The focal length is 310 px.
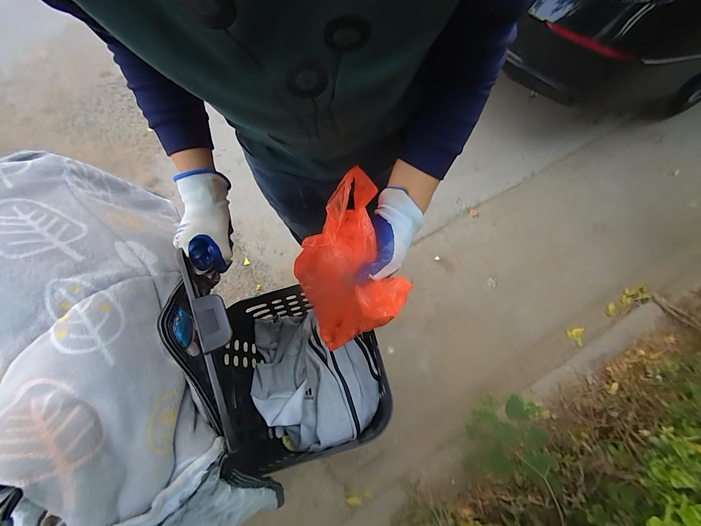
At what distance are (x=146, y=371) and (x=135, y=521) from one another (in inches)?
5.83

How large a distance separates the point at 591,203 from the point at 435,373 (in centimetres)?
126.5

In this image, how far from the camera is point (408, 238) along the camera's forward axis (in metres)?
0.426

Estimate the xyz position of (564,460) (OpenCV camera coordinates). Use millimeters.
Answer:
(604, 560, 875)

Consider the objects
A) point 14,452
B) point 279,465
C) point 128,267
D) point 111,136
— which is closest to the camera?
point 14,452

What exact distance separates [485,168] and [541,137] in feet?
1.619

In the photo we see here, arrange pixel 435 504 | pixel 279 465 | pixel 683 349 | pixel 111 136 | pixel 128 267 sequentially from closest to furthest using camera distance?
pixel 128 267
pixel 279 465
pixel 435 504
pixel 683 349
pixel 111 136

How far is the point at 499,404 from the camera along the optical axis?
3.611 feet

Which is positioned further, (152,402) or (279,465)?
(279,465)

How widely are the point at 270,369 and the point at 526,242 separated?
4.384ft

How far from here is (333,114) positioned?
287mm

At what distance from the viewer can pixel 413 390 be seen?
1.261m

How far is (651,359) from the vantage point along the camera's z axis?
1.127 metres

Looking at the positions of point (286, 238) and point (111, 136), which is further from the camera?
point (111, 136)

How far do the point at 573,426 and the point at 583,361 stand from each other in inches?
11.46

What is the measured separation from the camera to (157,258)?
479mm

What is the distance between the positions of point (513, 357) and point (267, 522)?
43.93 inches

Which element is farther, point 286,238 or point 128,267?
point 286,238

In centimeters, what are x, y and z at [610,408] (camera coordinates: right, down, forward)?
(88.8, 49.8, 105.5)

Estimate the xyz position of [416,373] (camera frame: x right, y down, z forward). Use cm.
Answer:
(27.7, 45.8, 128.7)

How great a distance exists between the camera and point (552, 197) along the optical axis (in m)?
1.622

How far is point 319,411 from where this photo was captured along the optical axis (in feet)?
2.093

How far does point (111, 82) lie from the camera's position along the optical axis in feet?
6.503
